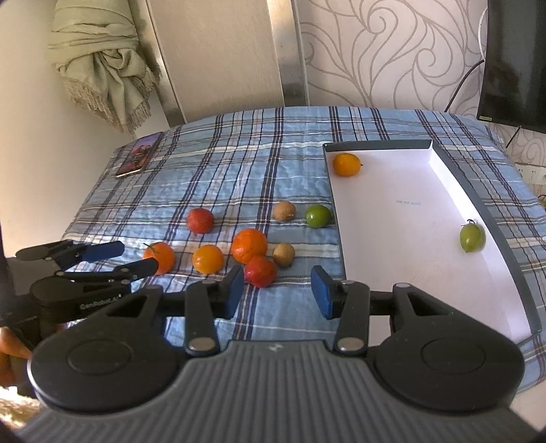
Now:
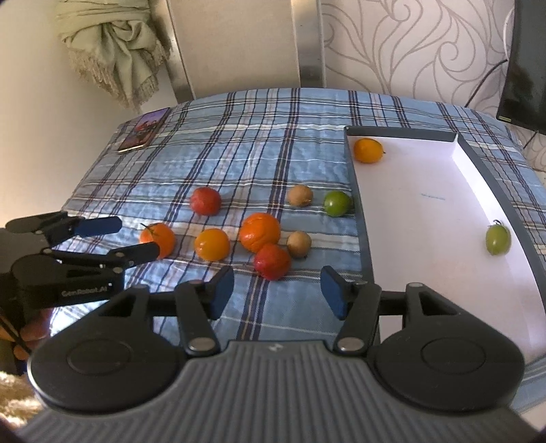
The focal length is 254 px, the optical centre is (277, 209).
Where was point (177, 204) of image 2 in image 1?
[175, 224]
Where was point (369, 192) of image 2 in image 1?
[347, 203]
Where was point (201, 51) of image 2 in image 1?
[189, 76]
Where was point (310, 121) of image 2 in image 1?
[293, 139]
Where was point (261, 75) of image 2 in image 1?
[247, 96]
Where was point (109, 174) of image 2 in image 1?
[109, 199]
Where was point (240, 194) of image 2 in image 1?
[231, 212]
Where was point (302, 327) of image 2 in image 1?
[289, 326]
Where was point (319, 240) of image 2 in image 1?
[302, 250]
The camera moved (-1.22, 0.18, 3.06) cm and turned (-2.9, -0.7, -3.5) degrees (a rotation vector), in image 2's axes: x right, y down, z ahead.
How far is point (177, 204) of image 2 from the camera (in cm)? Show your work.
Match in image 1: (175, 224)
Lens distortion: too large to triangulate
Estimated depth ~ 30.0 cm
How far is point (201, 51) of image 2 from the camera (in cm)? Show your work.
Match in image 1: (189, 76)
Lens distortion: too large to triangulate
Estimated depth ~ 50.6 cm
